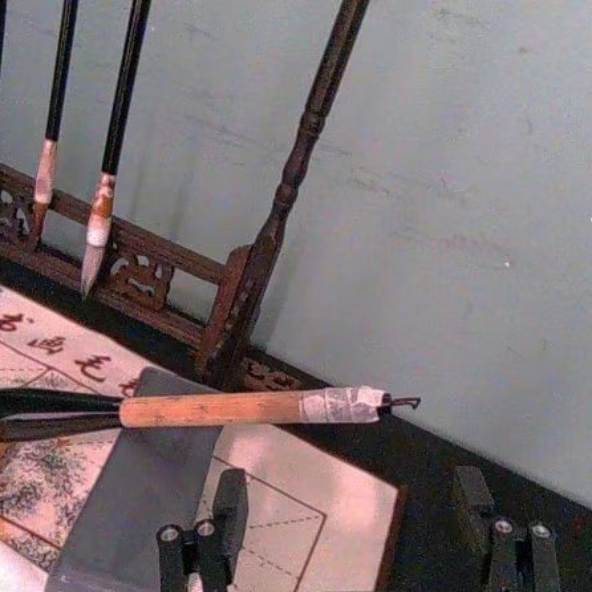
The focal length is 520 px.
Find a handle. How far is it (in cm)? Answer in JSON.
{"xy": [335, 404], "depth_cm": 20.8}
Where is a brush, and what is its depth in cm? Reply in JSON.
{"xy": [98, 228], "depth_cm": 30.9}
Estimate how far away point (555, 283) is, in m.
0.380
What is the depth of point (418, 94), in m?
0.360
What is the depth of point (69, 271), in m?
0.332
